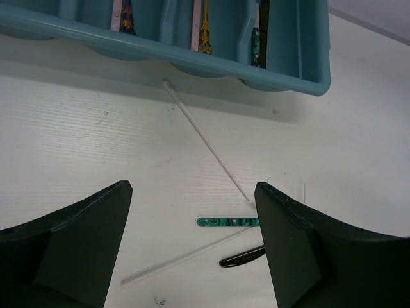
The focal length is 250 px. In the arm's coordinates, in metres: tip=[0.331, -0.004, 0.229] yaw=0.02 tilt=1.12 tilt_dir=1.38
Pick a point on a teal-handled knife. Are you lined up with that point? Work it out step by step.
Teal-handled knife: at (228, 222)
Going straight down, the gripper lands at: (136, 198)
Error right in the picture: about 0.137 m
Error up in the picture: about -0.035 m
Picture right, in the arm's axes = (cos(yaw), sin(yaw)) = (cos(0.02), sin(0.02)) = (1.000, 0.020)
Picture up, in the arm's axes = (-sin(yaw), cos(yaw)) = (-0.020, 1.000)
Move = error right * picture right + error up * picture up = 0.137 * (1.000, 0.020) + (-0.035) * (-0.020, 1.000) = (0.138, -0.032) m
New position = tip + move = (0.331, -0.004) + (0.138, -0.032) = (0.469, -0.036) m
Distance to move = sqrt(0.138^2 + (-0.032)^2) = 0.142 m
Lined up (within 0.02 m)? 0.142 >= 0.02, so no
